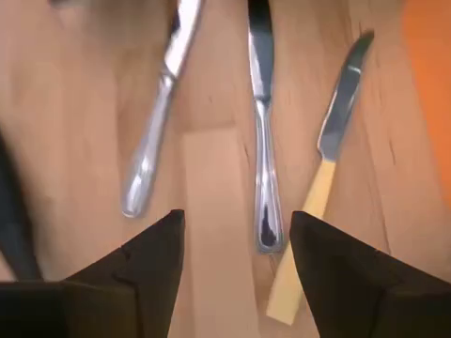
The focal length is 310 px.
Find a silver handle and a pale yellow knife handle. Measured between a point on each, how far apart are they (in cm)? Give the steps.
Silver handle: pixel (267, 212), depth ≈ 21.6 cm
Pale yellow knife handle: pixel (286, 291), depth ≈ 20.6 cm
Gap in the image plane ≈ 5.3 cm
Depth gap = 21.6 − 20.6 = 1.0 cm
Distance = √(gap in the image plane² + depth gap²) = √(5.3² + 1.0²) = 5.4 cm
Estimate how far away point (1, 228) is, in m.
0.212
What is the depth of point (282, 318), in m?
0.202
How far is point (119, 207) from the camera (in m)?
0.230
